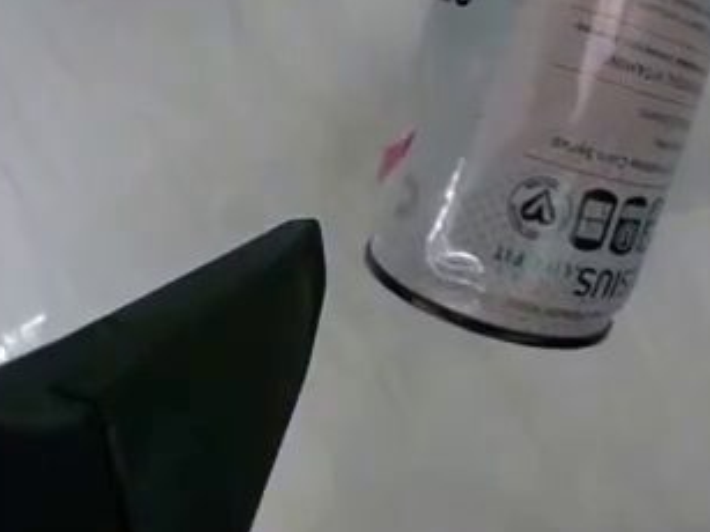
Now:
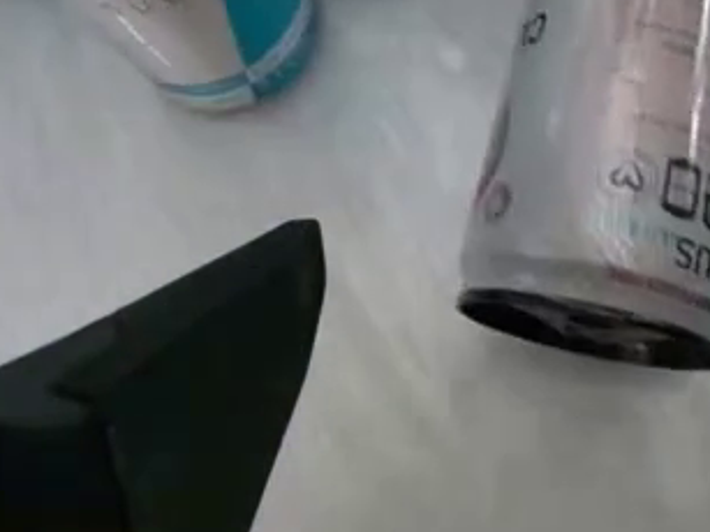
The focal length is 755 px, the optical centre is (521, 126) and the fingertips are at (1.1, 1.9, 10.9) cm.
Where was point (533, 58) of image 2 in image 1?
[455, 21]
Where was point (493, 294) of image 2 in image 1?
[401, 284]
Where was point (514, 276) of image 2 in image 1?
[419, 282]
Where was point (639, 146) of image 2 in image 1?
[557, 176]
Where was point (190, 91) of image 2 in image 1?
out of view
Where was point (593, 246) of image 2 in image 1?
[495, 276]
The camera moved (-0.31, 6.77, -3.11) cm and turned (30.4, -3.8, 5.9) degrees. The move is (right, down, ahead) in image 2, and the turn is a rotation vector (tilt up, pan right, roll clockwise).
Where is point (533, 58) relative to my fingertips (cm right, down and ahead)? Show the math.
In image 1: (455, 21)
Lens distortion: small
Corrected for the turn = (455, 21) rotated by (-30.4, 3.8, -5.9) degrees = (514, 443)
Disparity in y = 443 - 58 = 385 px
Pixels from centre = 443 - 126 = 317 px
Depth = (focal length · move down - pixels from centre · move ahead) / disparity = (755 · 6.77 - 317 · (-3.11)) / 385 = (5111.35 - (-985.87)) / 385 = 6097.22 / 385 = 15.8 cm
Right of the camera = (x - centre x) · depth / focal length = (533 - 521) · 15.8 / 755 = 0.3 cm
Down from the camera = (y - centre y) · depth / focal length = (58 - 126) · 15.8 / 755 = -1.4 cm
Offset = (right, down, depth) - fingertips = (0.3, -1.4, 15.8) - (1.1, 1.9, 10.9) = (-0.8, -3.3, 4.9) cm
Is that point where the fingertips would close? no
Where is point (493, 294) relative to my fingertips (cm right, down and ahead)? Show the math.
In image 1: (401, 284)
Lens distortion: small
Corrected for the turn = (401, 284) rotated by (-30.4, 3.8, -5.9) degrees = (470, 821)
Disparity in y = 821 - 294 = 527 px
Pixels from centre = 821 - 126 = 695 px
Depth = (focal length · move down - pixels from centre · move ahead) / disparity = (755 · 6.77 - 695 · (-3.11)) / 527 = (5111.35 - (-2161.45)) / 527 = 7272.8 / 527 = 13.8 cm
Right of the camera = (x - centre x) · depth / focal length = (493 - 521) · 13.8 / 755 = -0.5 cm
Down from the camera = (y - centre y) · depth / focal length = (294 - 126) · 13.8 / 755 = 3.1 cm
Offset = (right, down, depth) - fingertips = (-0.5, 3.1, 13.8) - (1.1, 1.9, 10.9) = (-1.6, 1.2, 2.9) cm
Is that point where the fingertips would close? no
